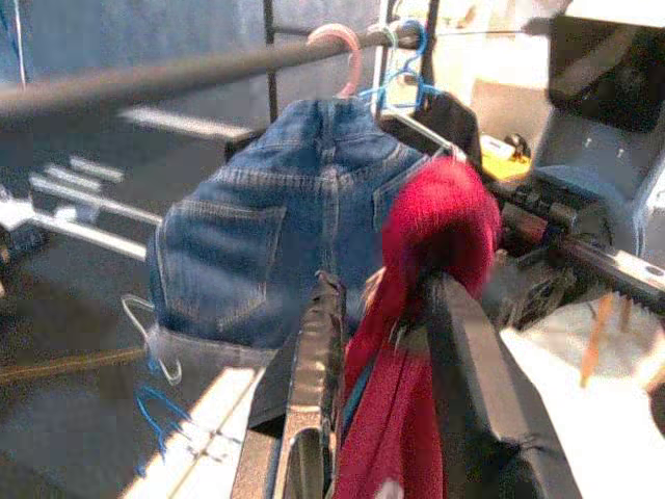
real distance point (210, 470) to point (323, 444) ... 1.00 meters
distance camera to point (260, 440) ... 0.07 meters
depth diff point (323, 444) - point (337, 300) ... -0.03 meters
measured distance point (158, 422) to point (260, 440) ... 1.04 meters
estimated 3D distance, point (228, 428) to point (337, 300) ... 0.99 meters
